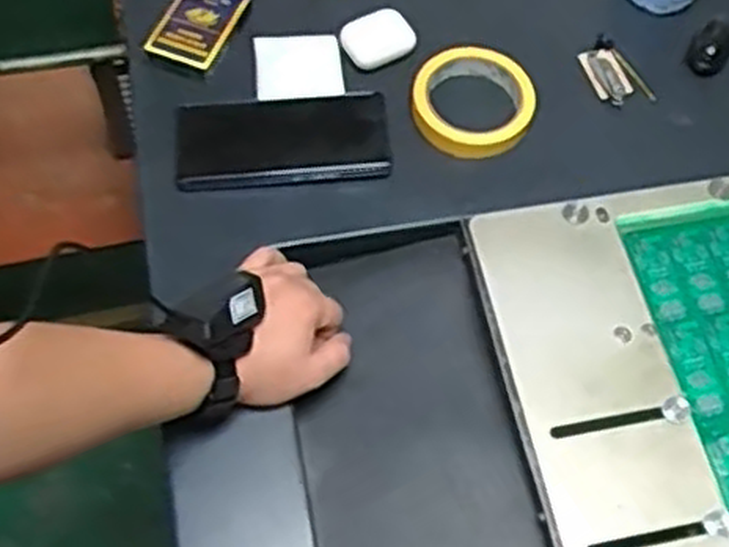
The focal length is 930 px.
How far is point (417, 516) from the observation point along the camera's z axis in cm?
64.1

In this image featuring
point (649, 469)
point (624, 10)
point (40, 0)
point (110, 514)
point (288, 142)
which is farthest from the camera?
point (110, 514)

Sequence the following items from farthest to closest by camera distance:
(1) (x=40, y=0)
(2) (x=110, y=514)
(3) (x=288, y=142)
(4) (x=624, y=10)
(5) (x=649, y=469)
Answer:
(2) (x=110, y=514), (1) (x=40, y=0), (4) (x=624, y=10), (3) (x=288, y=142), (5) (x=649, y=469)

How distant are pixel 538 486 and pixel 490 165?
0.865 feet

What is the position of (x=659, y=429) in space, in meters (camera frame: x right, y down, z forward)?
(0.199, 0.105, 0.629)

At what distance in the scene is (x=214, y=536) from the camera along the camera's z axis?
0.595 meters

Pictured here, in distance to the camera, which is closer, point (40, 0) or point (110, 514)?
point (40, 0)

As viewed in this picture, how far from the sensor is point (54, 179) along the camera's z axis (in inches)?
44.90

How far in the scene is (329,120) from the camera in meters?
0.747

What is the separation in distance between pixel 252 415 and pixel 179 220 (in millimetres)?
170

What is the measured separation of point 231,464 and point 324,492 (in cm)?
7.9

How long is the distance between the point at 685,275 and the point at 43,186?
789 mm

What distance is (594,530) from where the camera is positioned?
597 millimetres

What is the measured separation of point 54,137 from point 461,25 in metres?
0.577

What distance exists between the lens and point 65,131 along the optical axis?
1.122 metres

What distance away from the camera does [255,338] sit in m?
0.605

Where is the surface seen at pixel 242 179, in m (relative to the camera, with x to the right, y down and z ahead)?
(-0.094, -0.073, 0.721)

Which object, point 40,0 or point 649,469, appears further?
point 40,0

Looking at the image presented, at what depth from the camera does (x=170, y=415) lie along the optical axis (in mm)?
556

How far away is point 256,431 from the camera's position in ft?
2.068

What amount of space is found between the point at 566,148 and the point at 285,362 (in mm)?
300

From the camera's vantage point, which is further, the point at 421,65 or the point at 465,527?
the point at 421,65

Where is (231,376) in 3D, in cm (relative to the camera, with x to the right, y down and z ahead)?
(-8.4, 6.5, 59.6)
